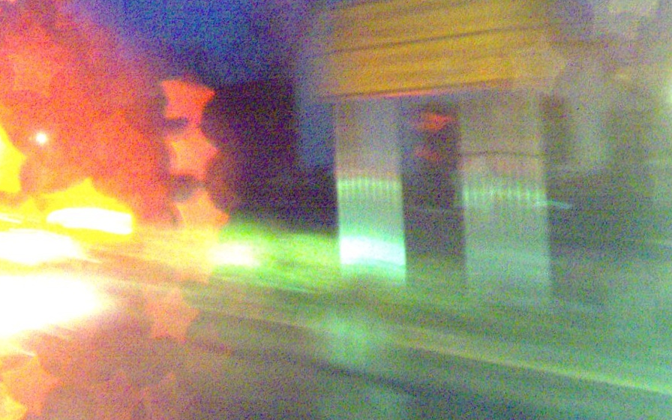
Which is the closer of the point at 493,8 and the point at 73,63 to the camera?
the point at 493,8

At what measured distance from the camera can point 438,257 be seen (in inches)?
268

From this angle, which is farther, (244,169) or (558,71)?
(244,169)

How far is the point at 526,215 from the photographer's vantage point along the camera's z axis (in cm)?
629

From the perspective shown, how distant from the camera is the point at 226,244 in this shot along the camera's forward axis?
7.90 m

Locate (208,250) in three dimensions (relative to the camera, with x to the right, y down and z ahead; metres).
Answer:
(-1.41, 0.44, 8.15)

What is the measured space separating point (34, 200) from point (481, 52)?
3.78m

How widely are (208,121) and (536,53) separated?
2922cm

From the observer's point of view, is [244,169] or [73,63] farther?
[73,63]

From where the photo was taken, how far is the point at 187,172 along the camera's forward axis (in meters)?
41.1

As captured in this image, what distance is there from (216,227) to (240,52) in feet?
133

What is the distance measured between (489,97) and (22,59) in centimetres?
6092

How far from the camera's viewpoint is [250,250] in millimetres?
7808

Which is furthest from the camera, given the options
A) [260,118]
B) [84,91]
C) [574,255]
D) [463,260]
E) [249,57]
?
[84,91]

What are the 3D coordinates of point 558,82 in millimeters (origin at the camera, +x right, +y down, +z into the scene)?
(1722, -988, 6126)

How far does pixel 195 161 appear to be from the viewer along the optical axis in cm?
4108

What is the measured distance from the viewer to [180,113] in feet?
121

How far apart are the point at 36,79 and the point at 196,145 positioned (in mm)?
33335

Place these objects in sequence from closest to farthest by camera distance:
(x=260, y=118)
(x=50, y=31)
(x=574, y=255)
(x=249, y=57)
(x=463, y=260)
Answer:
(x=574, y=255) < (x=463, y=260) < (x=260, y=118) < (x=249, y=57) < (x=50, y=31)

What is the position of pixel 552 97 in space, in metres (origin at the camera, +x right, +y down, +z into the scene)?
(1.68, -0.87, 6.13)

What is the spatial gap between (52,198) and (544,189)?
3.74 meters

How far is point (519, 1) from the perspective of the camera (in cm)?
616

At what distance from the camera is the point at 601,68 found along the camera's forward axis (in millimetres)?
5911
